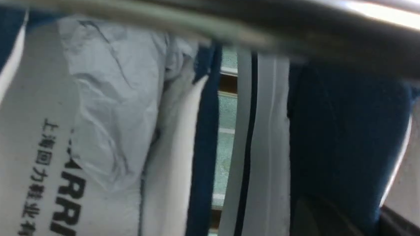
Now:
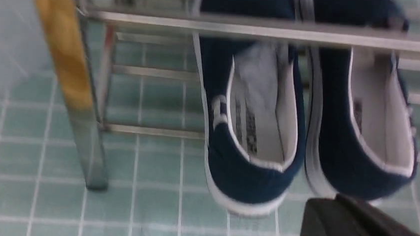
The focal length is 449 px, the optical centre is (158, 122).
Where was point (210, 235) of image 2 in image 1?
out of view
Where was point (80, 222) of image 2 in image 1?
out of view
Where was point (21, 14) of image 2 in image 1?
out of view
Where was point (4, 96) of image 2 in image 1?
out of view
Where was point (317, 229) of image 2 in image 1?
on the gripper
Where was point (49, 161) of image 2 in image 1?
out of view
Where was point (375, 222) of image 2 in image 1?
on the gripper
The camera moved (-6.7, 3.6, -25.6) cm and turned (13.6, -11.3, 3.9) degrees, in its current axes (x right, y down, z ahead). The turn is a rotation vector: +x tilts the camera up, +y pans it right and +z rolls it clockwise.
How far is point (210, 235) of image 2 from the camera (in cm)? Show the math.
Match in image 1: out of view, so can't triangulate
Estimated depth: about 45.1 cm
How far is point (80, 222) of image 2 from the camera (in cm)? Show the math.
Match in image 1: out of view, so can't triangulate
Estimated depth: about 44.8 cm
